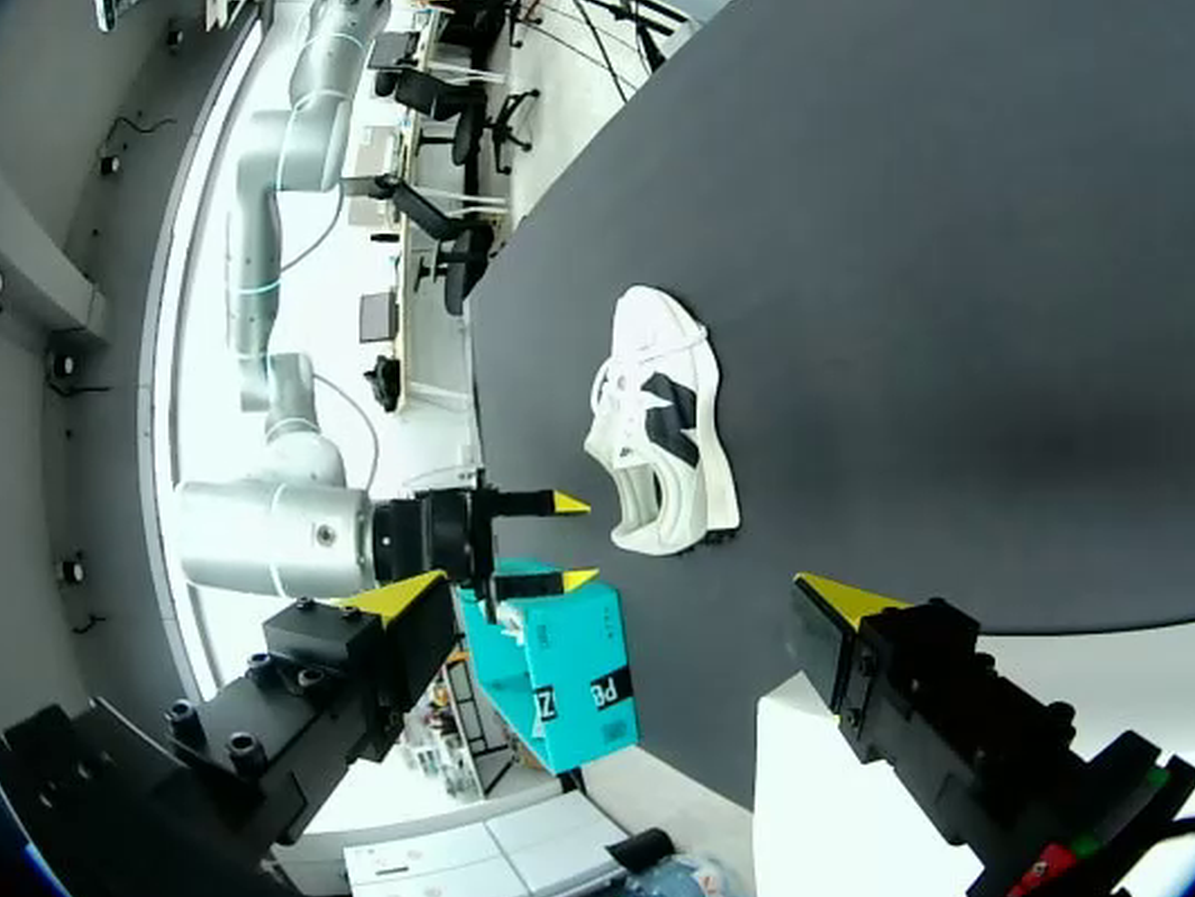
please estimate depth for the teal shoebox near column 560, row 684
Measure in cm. 58.7cm.
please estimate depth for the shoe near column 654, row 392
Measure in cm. 46.3cm.
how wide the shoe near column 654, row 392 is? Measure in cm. 12.4cm.
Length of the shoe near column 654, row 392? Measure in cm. 27.9cm.
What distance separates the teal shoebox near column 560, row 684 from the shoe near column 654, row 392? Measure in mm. 445mm.
